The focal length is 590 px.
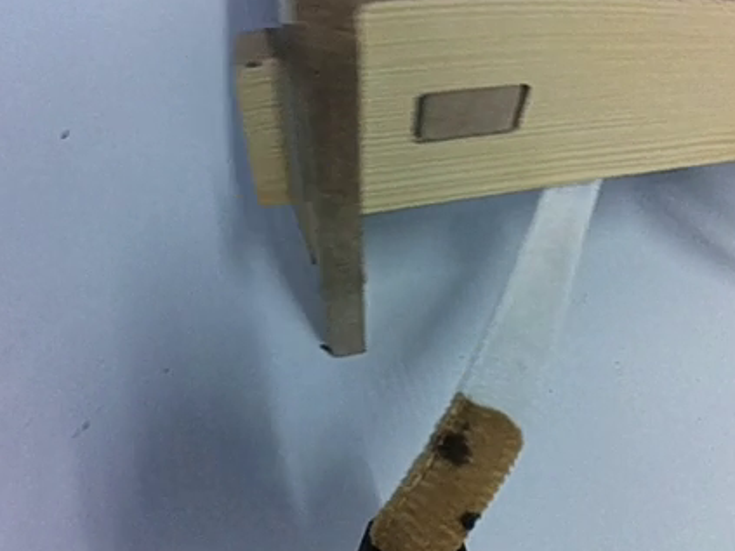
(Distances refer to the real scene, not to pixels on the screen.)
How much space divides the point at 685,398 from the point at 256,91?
14.1 cm

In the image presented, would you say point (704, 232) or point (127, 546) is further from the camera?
point (704, 232)

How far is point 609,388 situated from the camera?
0.154 m

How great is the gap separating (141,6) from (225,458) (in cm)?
22.0

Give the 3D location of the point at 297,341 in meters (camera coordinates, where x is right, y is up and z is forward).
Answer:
(-0.019, -0.018, 0.163)

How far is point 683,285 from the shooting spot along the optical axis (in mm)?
171

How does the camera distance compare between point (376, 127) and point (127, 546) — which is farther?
point (127, 546)

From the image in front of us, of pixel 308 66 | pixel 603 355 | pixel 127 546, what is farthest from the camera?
pixel 603 355

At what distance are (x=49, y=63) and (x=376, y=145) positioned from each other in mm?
209

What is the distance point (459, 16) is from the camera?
0.282 feet

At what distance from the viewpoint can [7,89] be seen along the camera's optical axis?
0.737ft

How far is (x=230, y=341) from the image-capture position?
0.163 m

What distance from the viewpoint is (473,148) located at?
11.0 cm

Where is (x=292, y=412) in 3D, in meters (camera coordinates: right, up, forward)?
(-0.020, -0.036, 0.152)

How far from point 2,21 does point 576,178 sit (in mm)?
300

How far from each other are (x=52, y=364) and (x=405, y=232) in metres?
0.115

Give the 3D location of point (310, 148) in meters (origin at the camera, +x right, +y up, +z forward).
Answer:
(-0.009, 0.019, 0.089)

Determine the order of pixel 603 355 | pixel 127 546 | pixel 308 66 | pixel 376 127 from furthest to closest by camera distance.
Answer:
pixel 603 355, pixel 127 546, pixel 376 127, pixel 308 66

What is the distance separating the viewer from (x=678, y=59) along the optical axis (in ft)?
0.326

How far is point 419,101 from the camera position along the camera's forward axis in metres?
0.099

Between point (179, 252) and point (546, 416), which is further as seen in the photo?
point (179, 252)

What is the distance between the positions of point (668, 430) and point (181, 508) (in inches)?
5.17

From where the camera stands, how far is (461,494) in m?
0.077
